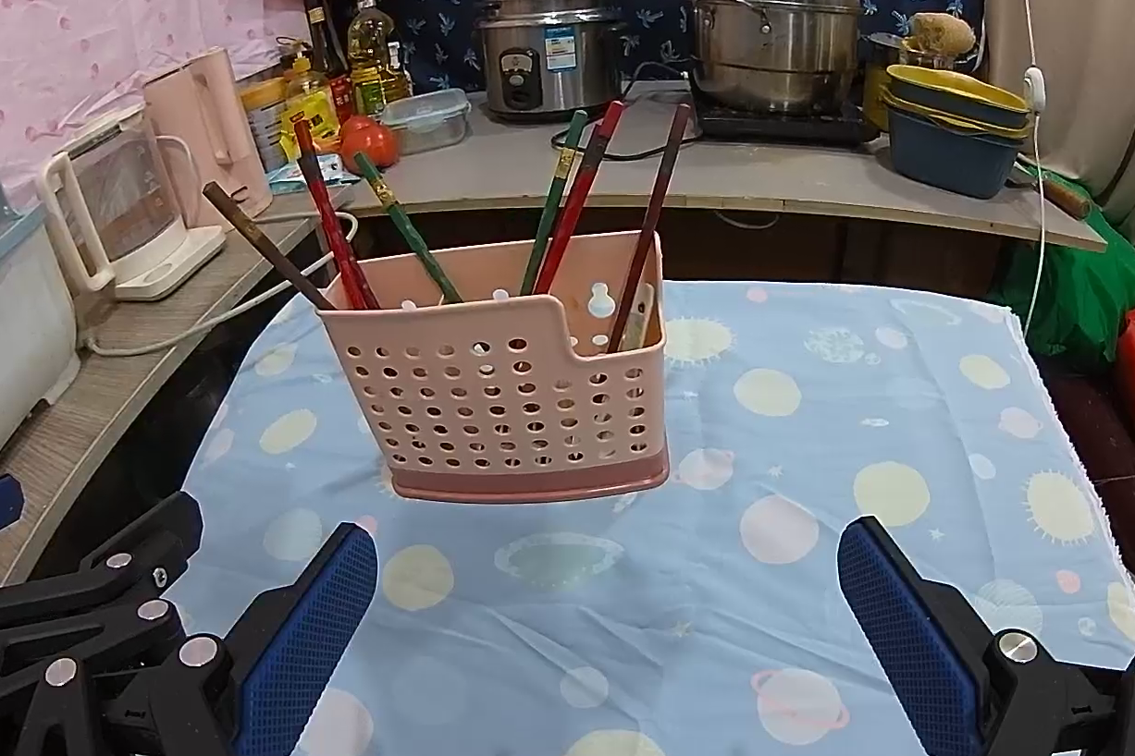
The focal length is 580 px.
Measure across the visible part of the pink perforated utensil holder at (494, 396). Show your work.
Physical size ≈ 15.8 cm
Edge pixels: (486, 245), (509, 502)
Size in pixels = √((509 − 486)² + (502 − 245)²) = 258 px
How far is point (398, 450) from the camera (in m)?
0.34
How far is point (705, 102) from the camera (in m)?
0.82
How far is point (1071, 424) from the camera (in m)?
0.70
